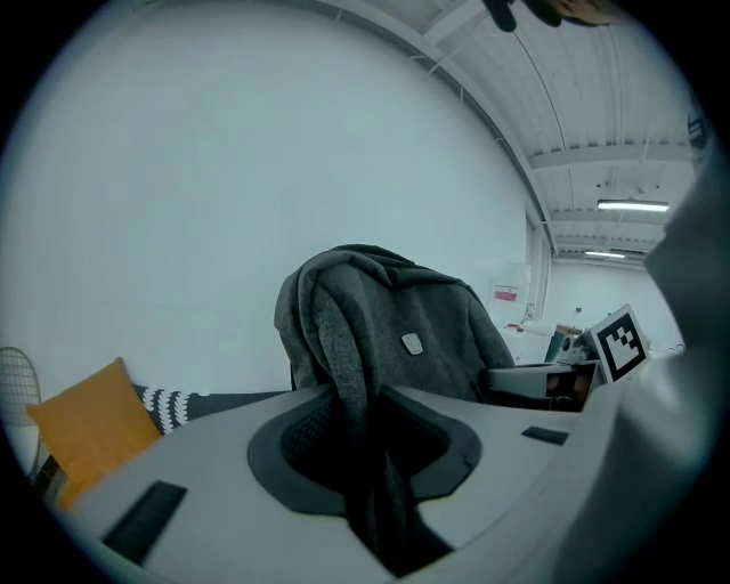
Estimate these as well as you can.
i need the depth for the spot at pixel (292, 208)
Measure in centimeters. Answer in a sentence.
Seen from the camera, the spot at pixel (292, 208) lies at a depth of 49.6 cm.
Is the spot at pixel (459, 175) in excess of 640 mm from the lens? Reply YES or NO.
YES.
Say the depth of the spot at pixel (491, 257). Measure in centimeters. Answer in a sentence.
In camera coordinates, the spot at pixel (491, 257) has a depth of 118.3 cm.
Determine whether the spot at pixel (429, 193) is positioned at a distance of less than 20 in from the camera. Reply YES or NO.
NO.
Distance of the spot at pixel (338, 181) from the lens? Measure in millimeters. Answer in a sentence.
The spot at pixel (338, 181) appears at a camera distance of 554 mm.
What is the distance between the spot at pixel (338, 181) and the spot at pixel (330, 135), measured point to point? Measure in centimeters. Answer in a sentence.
Measured in 3D, the distance from the spot at pixel (338, 181) to the spot at pixel (330, 135) is 20.2 cm.
